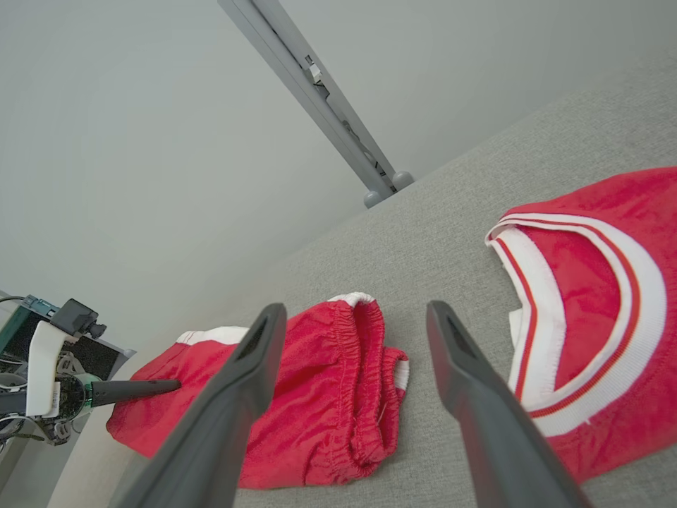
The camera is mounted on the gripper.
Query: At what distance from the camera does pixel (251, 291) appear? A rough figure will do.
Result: ~50 cm
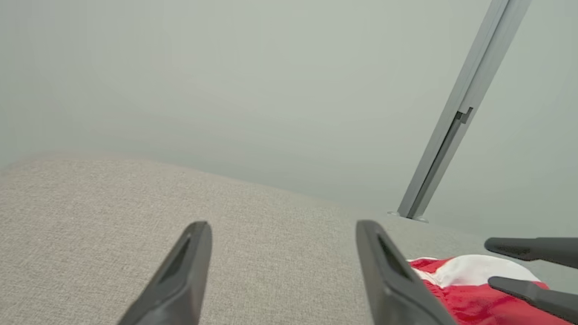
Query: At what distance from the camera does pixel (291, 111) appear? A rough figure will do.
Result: ~75 cm
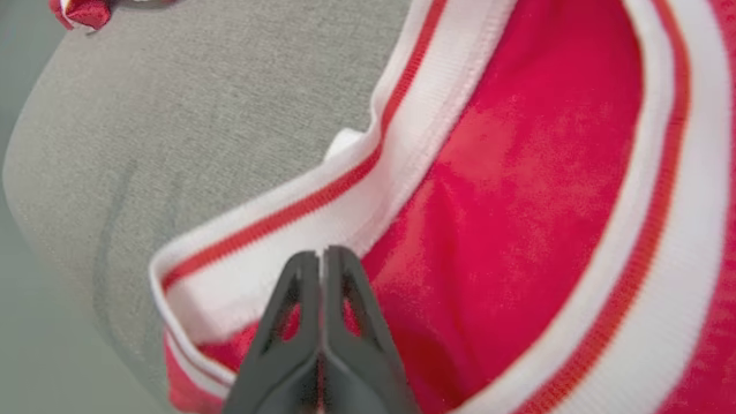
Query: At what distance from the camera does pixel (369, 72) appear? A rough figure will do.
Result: ~20 cm
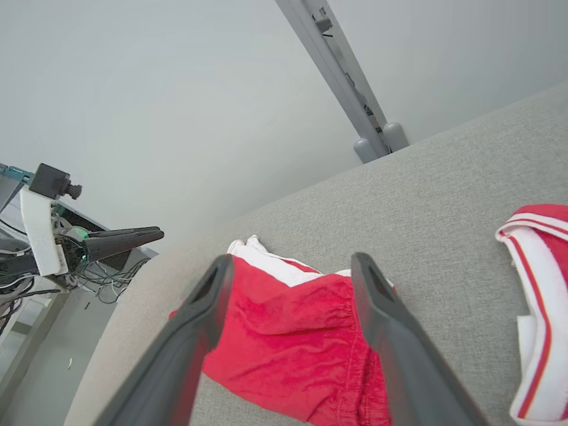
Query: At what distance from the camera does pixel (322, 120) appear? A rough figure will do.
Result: ~66 cm
